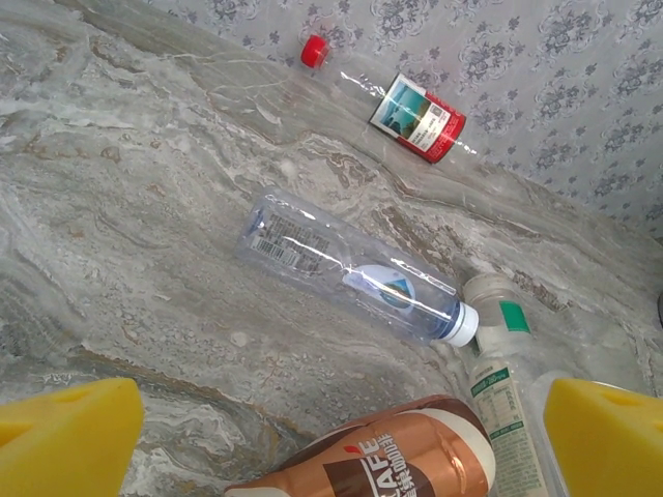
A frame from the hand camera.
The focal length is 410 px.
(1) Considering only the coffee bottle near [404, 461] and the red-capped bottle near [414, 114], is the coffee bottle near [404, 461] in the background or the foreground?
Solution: the foreground
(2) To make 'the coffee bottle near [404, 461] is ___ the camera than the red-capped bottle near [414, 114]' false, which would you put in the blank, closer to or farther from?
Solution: farther from
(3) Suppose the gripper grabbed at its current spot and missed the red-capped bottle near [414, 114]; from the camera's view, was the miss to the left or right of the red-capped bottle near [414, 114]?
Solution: left
